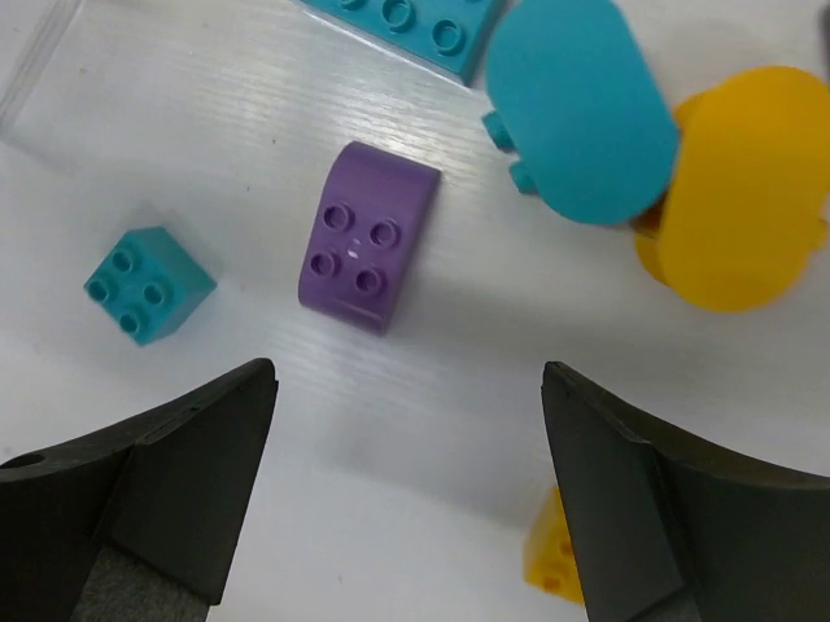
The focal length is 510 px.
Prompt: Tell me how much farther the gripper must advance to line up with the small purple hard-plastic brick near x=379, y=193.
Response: 4.9 cm

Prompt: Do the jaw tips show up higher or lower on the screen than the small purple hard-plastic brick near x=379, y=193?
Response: lower

